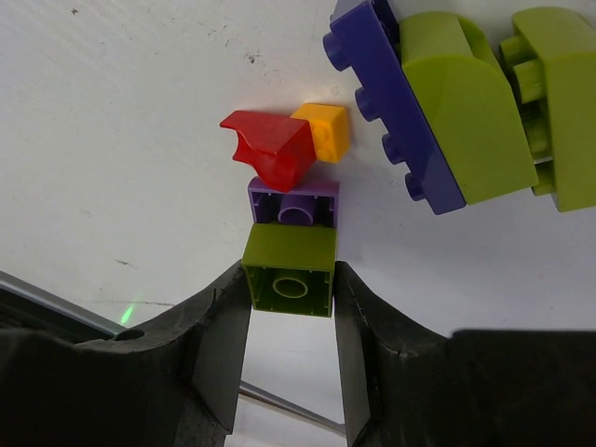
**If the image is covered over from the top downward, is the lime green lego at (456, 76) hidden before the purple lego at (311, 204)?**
Yes.

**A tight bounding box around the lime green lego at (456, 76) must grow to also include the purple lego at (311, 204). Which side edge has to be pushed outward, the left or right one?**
Left.

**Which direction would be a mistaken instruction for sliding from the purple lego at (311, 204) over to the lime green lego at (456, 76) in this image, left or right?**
Left.

